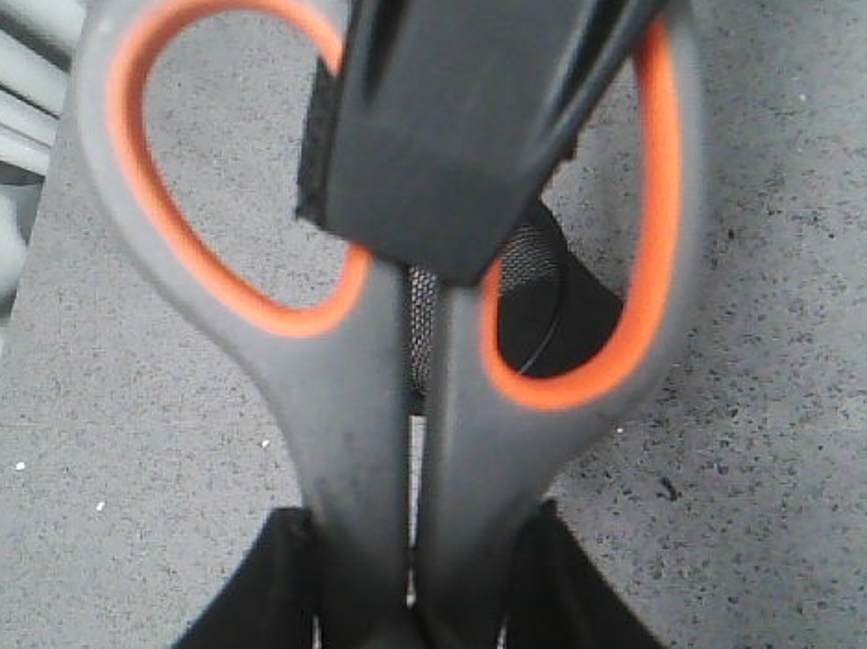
lateral offset of the scissors @ (407, 616) from the gripper fingers? Spell it out.
One millimetre left
